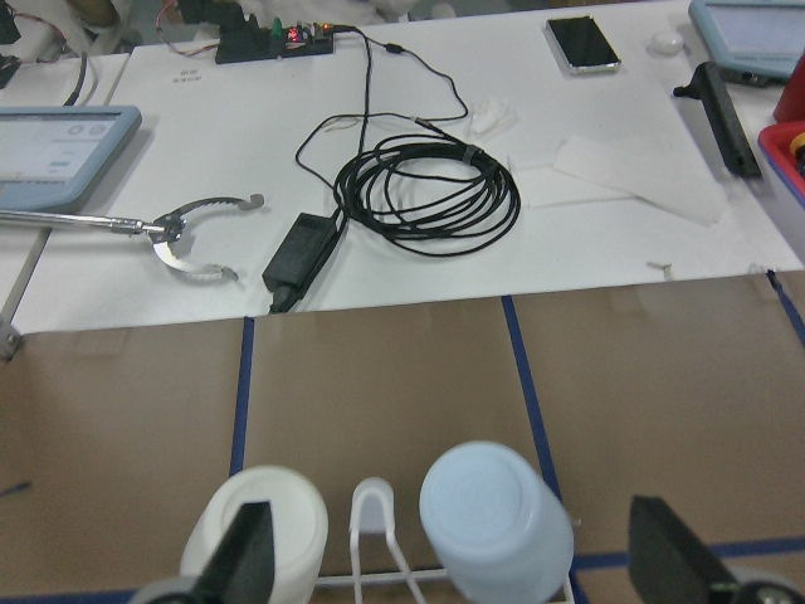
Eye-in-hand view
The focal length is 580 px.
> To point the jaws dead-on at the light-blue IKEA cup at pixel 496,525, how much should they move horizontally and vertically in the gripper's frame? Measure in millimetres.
29 right, 56 down
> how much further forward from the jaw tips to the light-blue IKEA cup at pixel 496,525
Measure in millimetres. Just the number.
102
